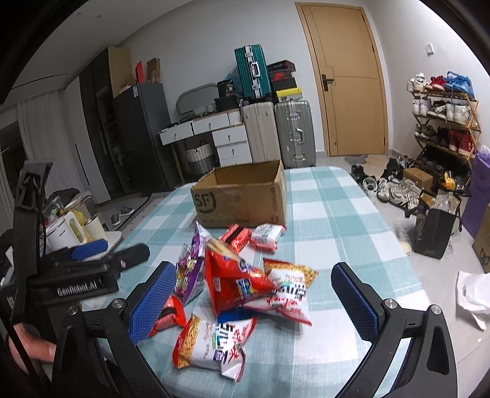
Looking at the white-red pack and the red chip bag, what sits nearer the lens is the red chip bag.
For the white-red pack, the width is 5.8 cm.
